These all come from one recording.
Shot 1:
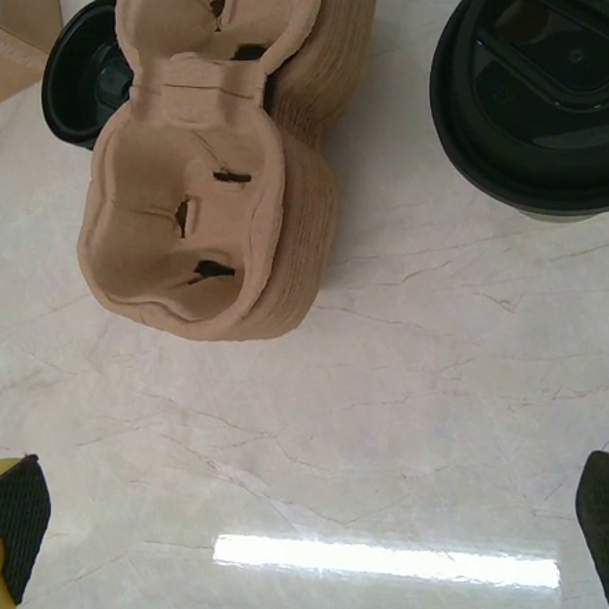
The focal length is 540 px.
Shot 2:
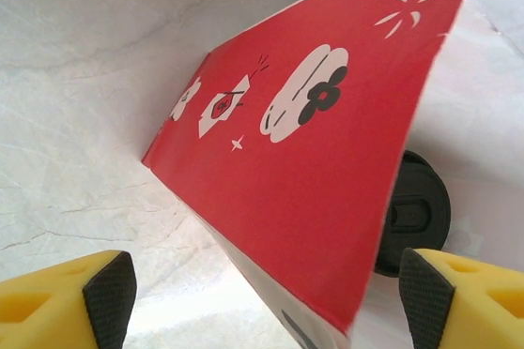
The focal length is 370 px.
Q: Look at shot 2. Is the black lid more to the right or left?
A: Right
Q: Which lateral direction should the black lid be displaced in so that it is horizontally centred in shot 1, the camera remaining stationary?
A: Right
